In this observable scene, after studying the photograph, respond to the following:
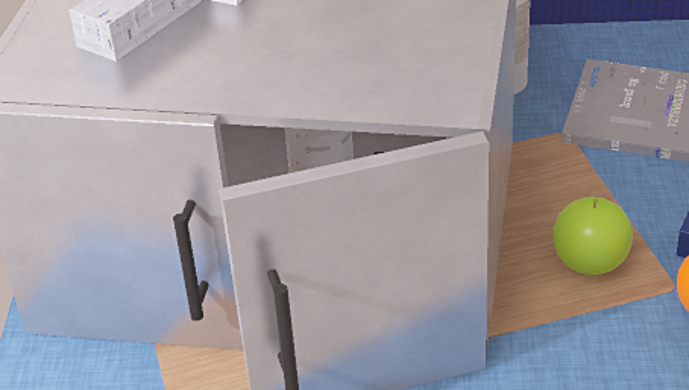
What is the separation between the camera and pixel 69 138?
1.093 m

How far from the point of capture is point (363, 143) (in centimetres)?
143.5

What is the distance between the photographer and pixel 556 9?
1.688 m

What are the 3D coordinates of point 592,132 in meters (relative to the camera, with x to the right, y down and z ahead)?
(0.264, -0.066, 1.424)

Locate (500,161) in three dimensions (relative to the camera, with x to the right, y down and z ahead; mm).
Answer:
(140, -30, 1211)

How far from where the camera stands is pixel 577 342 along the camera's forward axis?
1.204 metres

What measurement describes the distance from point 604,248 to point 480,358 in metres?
0.162

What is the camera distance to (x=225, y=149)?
144.0 cm

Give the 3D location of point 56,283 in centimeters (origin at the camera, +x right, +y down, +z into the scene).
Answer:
(-25.2, 7.7, 120.1)

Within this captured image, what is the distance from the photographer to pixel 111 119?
1073 mm

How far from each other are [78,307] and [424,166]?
375mm

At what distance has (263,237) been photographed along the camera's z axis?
1019 millimetres

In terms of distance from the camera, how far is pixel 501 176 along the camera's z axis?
1.255 meters

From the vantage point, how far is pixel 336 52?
1.130m
